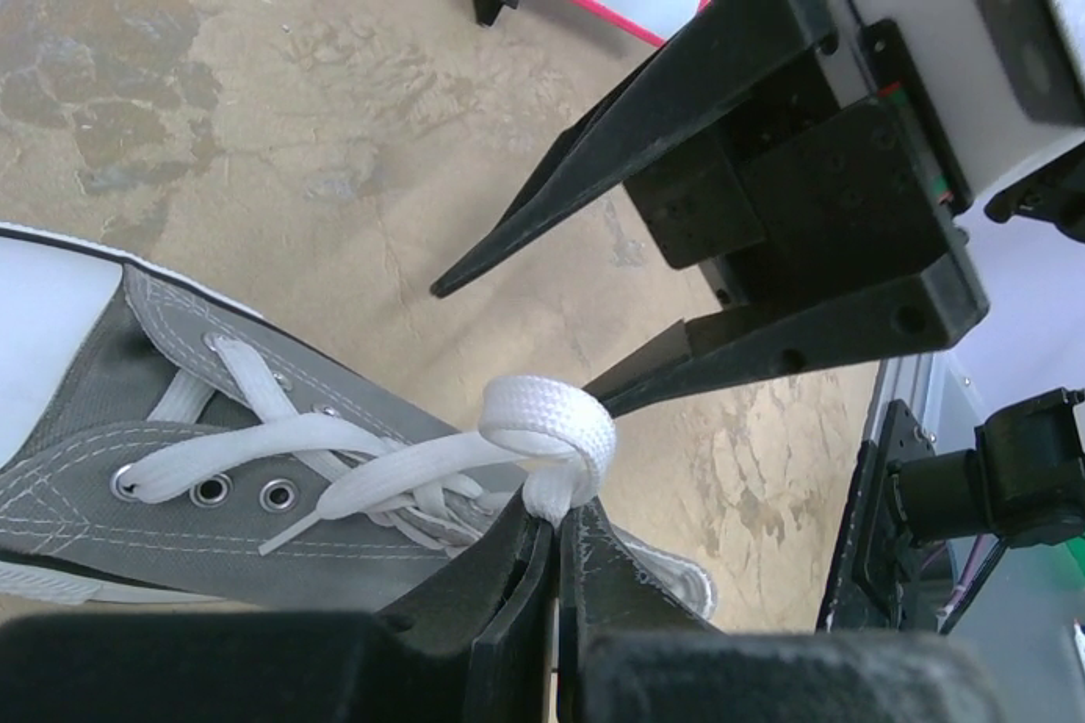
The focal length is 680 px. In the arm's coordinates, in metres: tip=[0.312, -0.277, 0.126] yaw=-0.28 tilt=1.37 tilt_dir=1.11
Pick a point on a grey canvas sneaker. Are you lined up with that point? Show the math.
Grey canvas sneaker: at (168, 462)
Spot straight below the gripper: (458, 531)
Error right in the picture ≈ -0.067 m
Error up in the picture ≈ 0.008 m
Picture right, in the arm's axes = (cos(yaw), sin(yaw)) = (cos(-0.28), sin(-0.28)) = (0.961, -0.276)
Picture up, in the arm's axes = (-sin(yaw), cos(yaw)) = (0.276, 0.961)
Move = error right × picture right + error up × picture up = -0.067 × (0.961, -0.276) + 0.008 × (0.276, 0.961) = (-0.062, 0.026) m
New position = tip + move = (0.312, -0.277) + (-0.062, 0.026) = (0.250, -0.251) m
Distance to move = √((-0.062)² + 0.026²) = 0.067 m
Lined up (within 0.02 m)? 0.067 ≥ 0.02, so no
